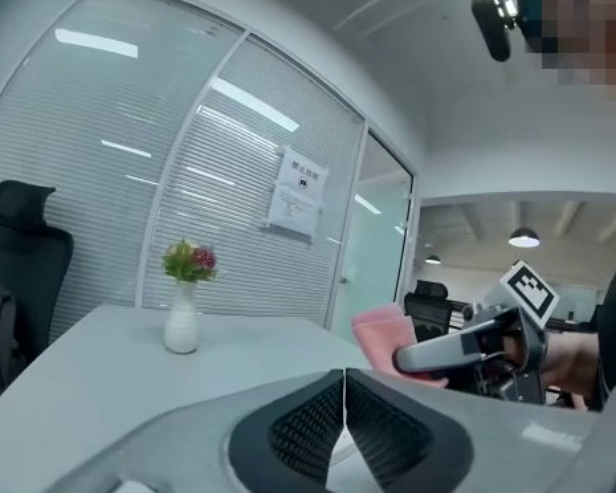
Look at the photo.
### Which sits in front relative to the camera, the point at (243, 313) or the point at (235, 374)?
The point at (235, 374)

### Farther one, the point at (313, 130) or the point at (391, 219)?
The point at (391, 219)

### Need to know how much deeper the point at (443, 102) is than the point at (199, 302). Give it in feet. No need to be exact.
4 feet

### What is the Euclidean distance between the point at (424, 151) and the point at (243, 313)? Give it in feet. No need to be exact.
9 feet

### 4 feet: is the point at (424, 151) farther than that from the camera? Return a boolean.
True

